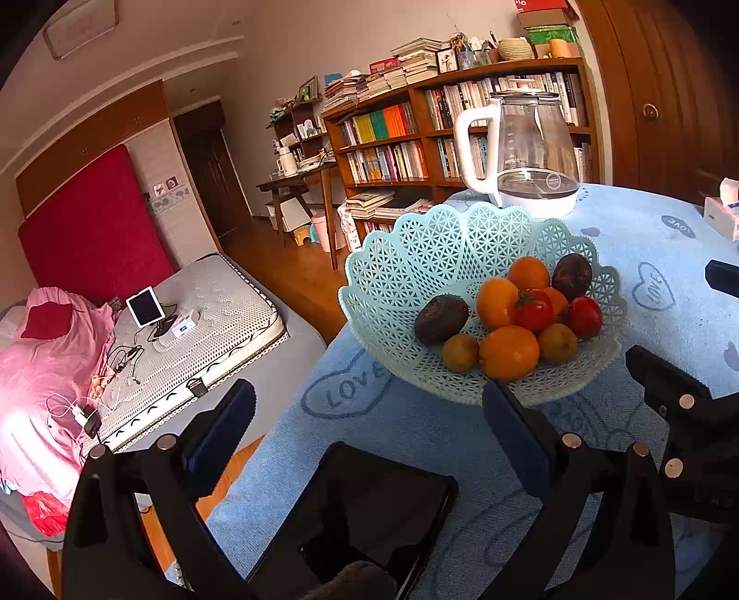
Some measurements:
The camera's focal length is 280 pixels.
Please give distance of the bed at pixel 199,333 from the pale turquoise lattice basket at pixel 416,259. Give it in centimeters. 106.9
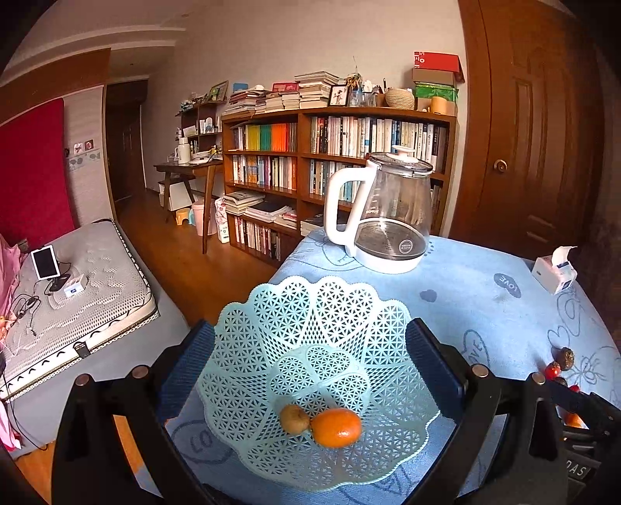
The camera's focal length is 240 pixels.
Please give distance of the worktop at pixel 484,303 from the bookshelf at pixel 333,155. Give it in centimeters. 110.8
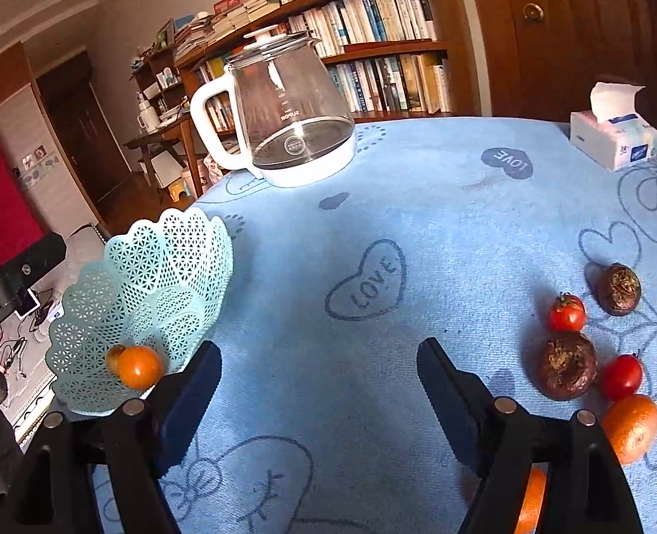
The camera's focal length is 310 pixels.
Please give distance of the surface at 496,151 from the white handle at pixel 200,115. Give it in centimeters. 38.1
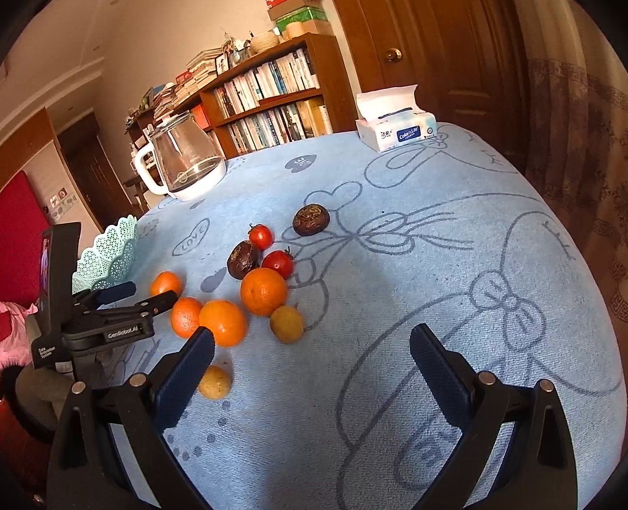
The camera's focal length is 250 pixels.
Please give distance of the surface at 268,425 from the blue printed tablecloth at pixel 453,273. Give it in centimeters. 17.8
